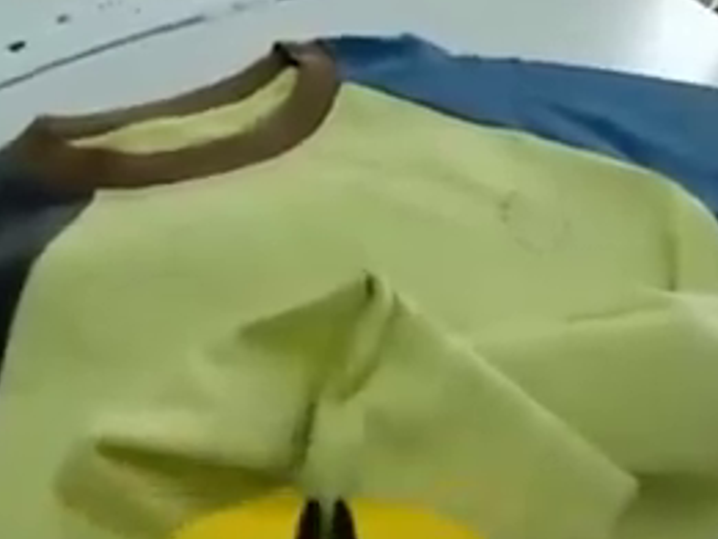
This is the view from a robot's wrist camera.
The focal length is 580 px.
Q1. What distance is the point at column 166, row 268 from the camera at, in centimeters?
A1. About 16.7 cm.

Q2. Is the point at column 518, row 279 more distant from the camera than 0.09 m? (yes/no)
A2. Yes.

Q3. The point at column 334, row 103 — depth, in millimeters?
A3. About 238 mm.

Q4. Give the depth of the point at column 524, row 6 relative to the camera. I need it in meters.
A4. About 0.388 m.

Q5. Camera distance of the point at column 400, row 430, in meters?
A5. About 0.130 m.

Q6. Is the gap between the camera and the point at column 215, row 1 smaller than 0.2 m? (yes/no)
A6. No.

